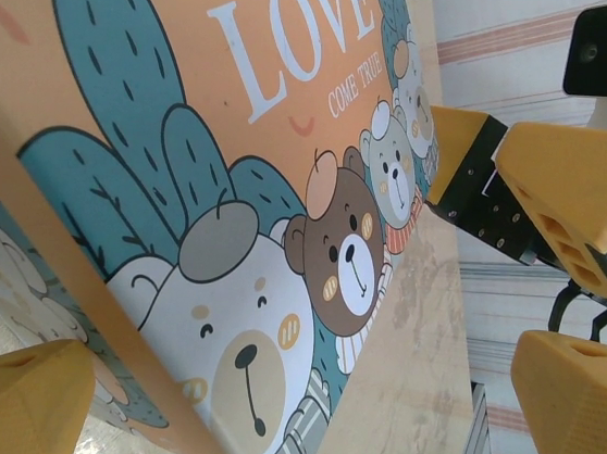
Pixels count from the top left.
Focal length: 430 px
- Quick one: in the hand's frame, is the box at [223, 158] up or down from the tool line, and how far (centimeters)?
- 4.3 centimeters up
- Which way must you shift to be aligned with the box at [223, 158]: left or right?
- left
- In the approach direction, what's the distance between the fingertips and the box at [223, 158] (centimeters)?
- approximately 0.8 centimeters
